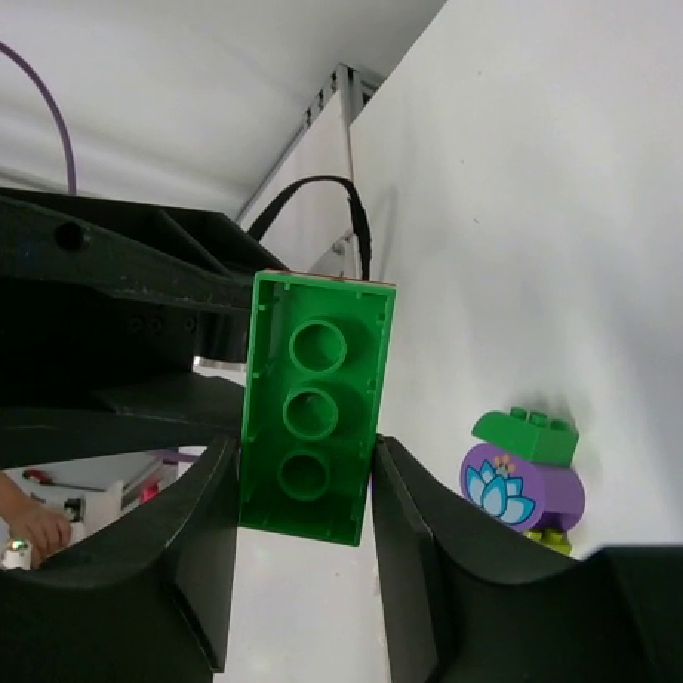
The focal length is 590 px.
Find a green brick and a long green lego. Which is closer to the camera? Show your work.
Green brick: at (535, 437), depth ~ 30.4 cm
Long green lego: at (317, 347), depth ~ 13.4 cm
Compare the depths: 13.4 < 30.4
Closer to the camera: long green lego
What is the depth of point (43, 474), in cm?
118.9
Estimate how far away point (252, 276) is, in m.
0.19
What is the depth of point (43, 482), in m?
1.18
